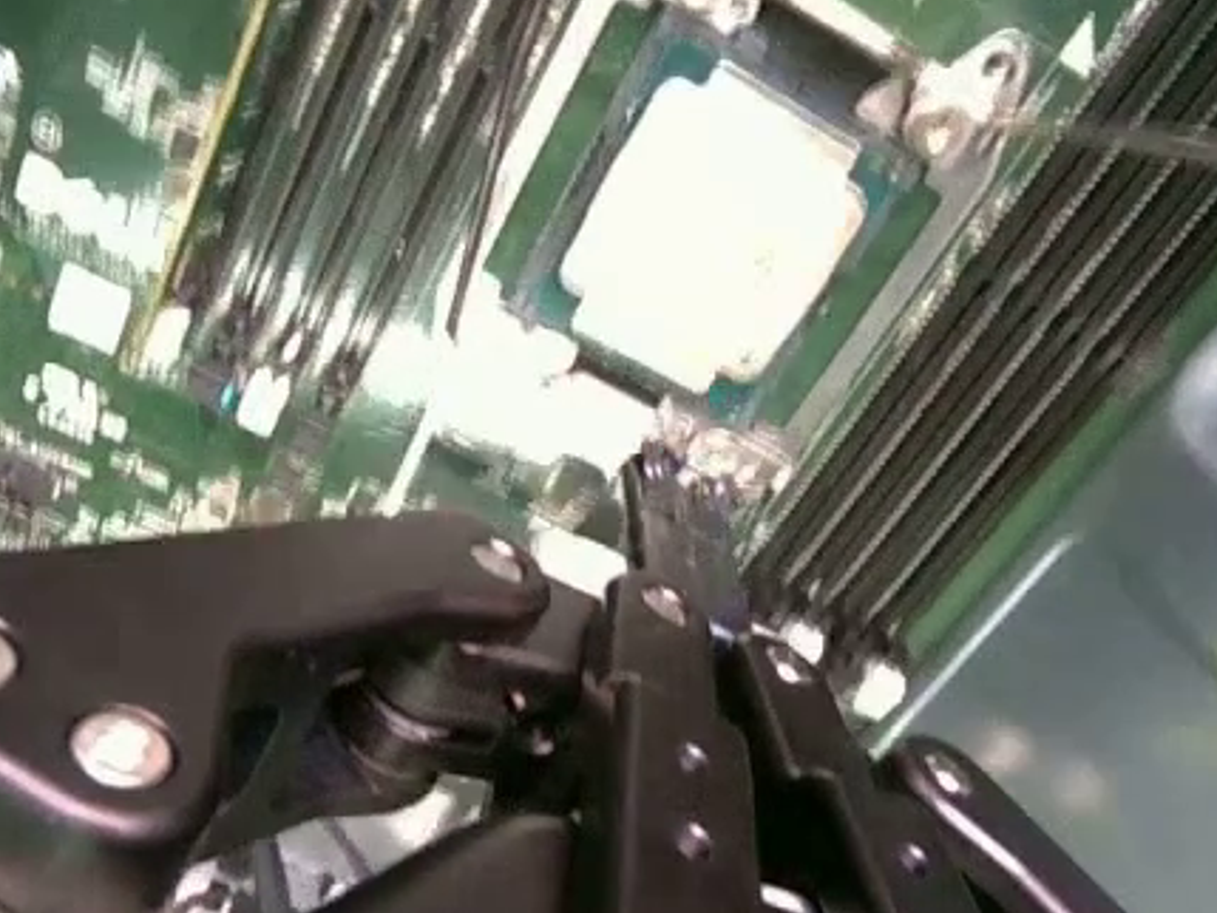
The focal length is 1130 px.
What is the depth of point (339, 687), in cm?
11.1
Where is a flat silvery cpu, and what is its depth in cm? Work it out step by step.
Pixel: (713, 208)
Endpoints: (636, 361), (788, 109)
Size in pixels = sqrt((788 - 636)^2 + (361 - 109)^2) = 294 px
Physical size: about 4.9 cm
Distance from the camera = focal length * physical size / size in pixels = 1130 * 4.9 / 294 = 18.8 cm
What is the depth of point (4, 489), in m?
0.23
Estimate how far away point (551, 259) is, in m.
0.20
